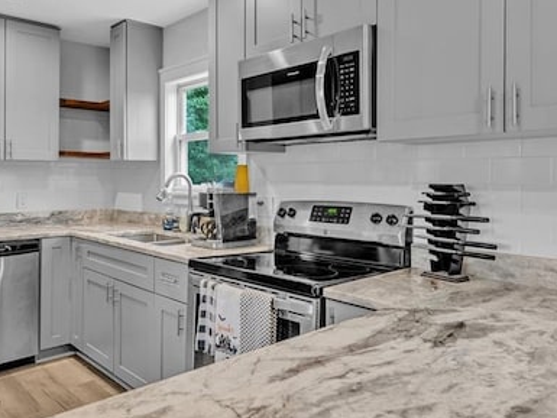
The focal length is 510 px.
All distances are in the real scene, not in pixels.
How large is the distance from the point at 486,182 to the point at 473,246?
0.95 feet

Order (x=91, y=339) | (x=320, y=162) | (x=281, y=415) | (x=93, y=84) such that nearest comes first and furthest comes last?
(x=281, y=415), (x=320, y=162), (x=91, y=339), (x=93, y=84)

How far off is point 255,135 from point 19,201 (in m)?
2.38

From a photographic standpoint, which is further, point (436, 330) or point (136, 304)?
point (136, 304)

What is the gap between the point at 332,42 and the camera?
83.3 inches

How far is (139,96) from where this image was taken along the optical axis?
3.75 meters

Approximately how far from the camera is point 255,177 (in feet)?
10.0

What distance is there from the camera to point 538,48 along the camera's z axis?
5.19 ft

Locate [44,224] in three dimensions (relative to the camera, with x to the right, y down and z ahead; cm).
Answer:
(-189, 13, 395)

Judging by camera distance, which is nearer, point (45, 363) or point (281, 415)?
point (281, 415)

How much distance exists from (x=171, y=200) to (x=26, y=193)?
1208 mm

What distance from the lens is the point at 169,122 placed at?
3.82 meters

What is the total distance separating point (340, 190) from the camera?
2596mm

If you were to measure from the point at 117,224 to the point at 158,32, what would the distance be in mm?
1599

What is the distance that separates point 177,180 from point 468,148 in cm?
227

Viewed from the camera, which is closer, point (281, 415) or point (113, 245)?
point (281, 415)

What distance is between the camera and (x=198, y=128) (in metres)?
3.72

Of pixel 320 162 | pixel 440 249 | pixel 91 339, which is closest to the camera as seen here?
pixel 440 249

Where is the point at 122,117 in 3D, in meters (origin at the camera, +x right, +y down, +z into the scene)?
(-1.19, -0.69, 3.72)

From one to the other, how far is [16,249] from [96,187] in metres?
1.22

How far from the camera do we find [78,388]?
3083 mm

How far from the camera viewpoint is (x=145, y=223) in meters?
4.04

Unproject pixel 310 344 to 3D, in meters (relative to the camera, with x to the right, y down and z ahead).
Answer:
(0.07, 0.29, 1.12)
